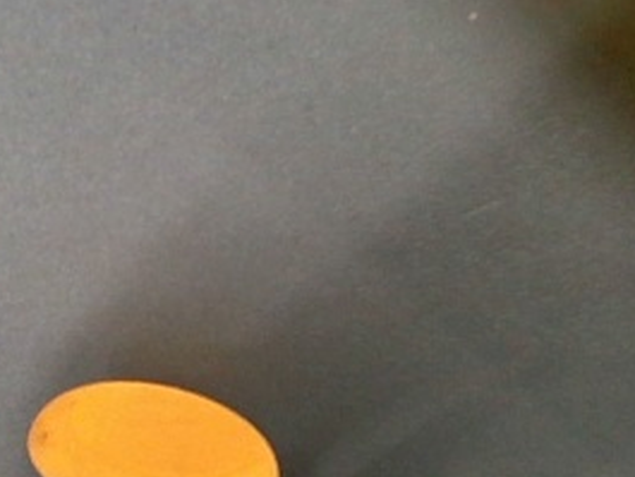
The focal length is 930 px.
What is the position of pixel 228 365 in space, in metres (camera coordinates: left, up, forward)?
(0.015, -0.022, 0.156)

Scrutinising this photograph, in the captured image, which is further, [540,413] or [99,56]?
[540,413]

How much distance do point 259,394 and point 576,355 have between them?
5.4 cm

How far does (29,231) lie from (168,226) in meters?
0.023

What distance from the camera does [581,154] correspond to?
15.4 centimetres

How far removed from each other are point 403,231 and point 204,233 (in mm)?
32

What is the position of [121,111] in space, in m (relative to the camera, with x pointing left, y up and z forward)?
(0.031, 0.020, 0.144)

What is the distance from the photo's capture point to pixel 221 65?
0.474 feet

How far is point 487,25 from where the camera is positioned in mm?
148

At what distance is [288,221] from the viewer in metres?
0.152

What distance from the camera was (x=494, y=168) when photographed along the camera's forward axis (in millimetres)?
154

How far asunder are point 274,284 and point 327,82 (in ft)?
0.108

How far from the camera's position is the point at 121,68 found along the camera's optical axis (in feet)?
0.467

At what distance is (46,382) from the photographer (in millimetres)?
152

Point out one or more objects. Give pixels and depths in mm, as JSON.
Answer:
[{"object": "yellow button", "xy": [154, 456], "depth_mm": 133}]

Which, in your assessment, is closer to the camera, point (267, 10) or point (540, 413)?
point (267, 10)

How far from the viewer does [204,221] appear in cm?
15.0
